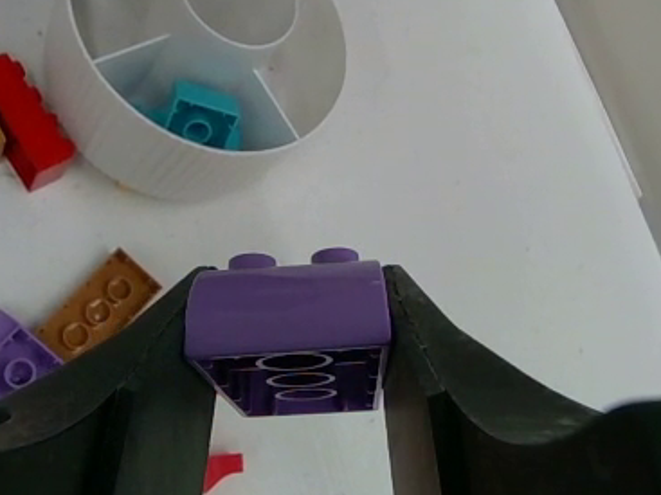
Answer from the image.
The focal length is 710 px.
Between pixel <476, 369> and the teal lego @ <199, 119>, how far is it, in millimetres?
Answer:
263 mm.
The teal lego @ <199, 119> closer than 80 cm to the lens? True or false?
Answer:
True.
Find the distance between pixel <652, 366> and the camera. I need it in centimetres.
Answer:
58.6 cm.
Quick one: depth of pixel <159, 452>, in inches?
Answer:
3.6 in.
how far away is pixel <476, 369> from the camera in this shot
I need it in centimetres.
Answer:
9.1 cm.
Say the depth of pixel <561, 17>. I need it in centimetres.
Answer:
66.3 cm.
